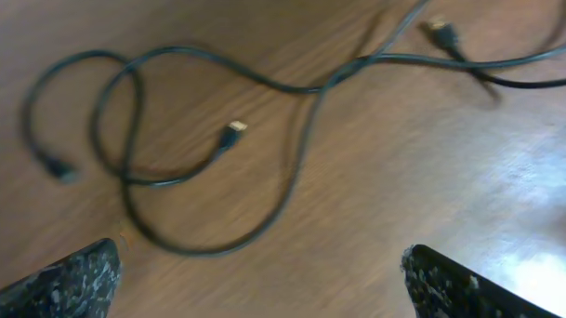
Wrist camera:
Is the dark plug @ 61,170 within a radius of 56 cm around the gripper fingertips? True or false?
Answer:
true
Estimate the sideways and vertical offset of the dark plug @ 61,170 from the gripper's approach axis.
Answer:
19.0 cm left / 6.5 cm down
